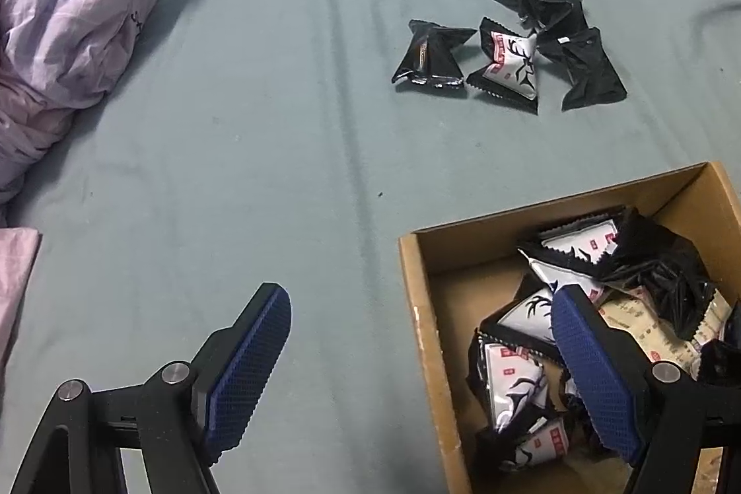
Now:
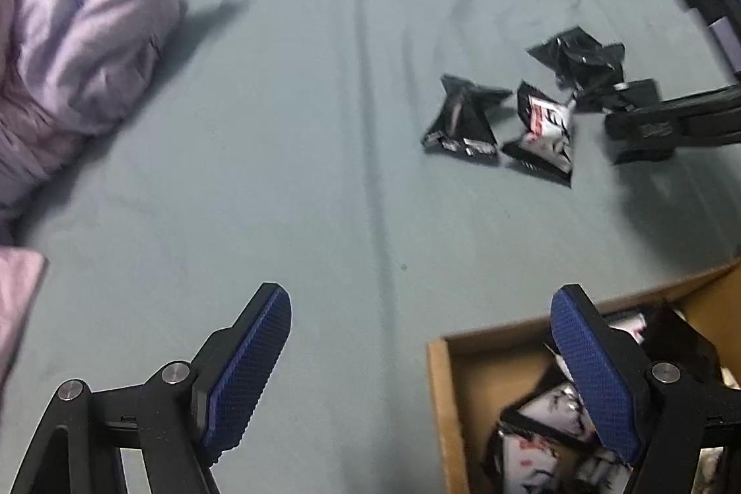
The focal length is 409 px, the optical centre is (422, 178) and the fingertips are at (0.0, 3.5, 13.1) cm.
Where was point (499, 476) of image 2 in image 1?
[483, 386]
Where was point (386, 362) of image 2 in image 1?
[368, 289]
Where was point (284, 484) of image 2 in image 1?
[278, 424]
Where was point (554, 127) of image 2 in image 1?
[516, 57]
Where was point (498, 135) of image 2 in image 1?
[464, 69]
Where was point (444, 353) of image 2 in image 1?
[415, 247]
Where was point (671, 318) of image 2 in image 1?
[645, 223]
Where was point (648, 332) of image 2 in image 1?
[620, 234]
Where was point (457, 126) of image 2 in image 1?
[424, 63]
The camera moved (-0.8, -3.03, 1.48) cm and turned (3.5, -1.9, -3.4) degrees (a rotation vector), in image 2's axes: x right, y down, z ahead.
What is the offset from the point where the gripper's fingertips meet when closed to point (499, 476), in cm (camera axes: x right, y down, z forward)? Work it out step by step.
Match in image 1: (483, 386)
Lens distortion: too large to triangulate
Depth by eye ≈ 15.9 cm
Right of the camera ≈ 3.8 cm
Down from the camera ≈ 14.6 cm
From the fingertips = (right, down, depth) - fingertips = (3.8, 14.6, 15.9) - (0.0, 3.5, 13.1) = (3.8, 11.1, 2.8) cm
If I closed now, would that point be between the fingertips? no
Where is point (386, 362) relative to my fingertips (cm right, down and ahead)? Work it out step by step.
Match in image 1: (368, 289)
Lens distortion: too large to triangulate
Depth by eye ≈ 22.2 cm
Right of the camera ≈ -2.2 cm
Down from the camera ≈ 10.8 cm
From the fingertips = (right, down, depth) - fingertips = (-2.2, 10.8, 22.2) - (0.0, 3.5, 13.1) = (-2.2, 7.3, 9.1) cm
If I closed now, would that point be between the fingertips? no
